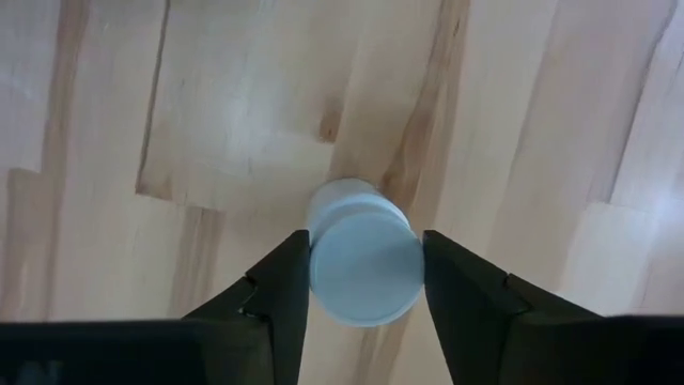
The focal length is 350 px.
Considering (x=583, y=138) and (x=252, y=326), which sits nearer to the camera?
(x=252, y=326)

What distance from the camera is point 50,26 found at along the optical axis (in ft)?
0.502

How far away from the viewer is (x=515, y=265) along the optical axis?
0.595ft

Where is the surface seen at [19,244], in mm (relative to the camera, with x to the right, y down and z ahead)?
(-154, 26, 165)

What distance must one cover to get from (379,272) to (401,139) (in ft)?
0.280

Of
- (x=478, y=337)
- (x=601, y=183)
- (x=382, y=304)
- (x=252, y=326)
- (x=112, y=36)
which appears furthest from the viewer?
(x=601, y=183)

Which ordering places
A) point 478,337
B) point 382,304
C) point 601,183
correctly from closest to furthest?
1. point 478,337
2. point 382,304
3. point 601,183

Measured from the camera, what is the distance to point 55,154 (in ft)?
0.527

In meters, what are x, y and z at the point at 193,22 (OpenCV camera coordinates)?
(-0.066, -0.076, 0.156)

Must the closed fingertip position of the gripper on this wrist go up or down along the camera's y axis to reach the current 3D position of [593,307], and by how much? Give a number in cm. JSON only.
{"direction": "down", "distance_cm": 4.5}

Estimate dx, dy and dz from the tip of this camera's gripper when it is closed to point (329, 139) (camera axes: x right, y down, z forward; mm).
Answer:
(-15, -43, 58)

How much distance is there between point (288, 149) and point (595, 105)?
154 mm

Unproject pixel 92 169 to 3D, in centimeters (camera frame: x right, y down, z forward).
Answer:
(-11.6, -1.0, 16.2)

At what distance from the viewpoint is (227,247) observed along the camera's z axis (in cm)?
17.1

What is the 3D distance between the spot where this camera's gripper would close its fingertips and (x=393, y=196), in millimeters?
67

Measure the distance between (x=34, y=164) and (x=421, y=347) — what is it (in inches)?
8.29

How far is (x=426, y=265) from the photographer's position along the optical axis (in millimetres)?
102

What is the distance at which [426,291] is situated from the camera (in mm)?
102

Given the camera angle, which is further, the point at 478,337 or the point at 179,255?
the point at 179,255

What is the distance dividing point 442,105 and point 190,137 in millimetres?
121

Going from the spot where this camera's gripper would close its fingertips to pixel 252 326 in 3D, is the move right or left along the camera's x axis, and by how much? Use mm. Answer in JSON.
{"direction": "left", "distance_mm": 23}

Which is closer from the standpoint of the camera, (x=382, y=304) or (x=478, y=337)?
(x=478, y=337)

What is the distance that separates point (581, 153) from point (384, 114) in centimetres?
10.3

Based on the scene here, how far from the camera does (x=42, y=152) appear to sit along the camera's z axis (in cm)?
16.0

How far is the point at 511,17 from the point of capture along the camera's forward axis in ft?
0.537

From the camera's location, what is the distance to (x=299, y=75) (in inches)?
6.38

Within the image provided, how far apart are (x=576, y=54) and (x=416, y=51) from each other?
0.261 feet
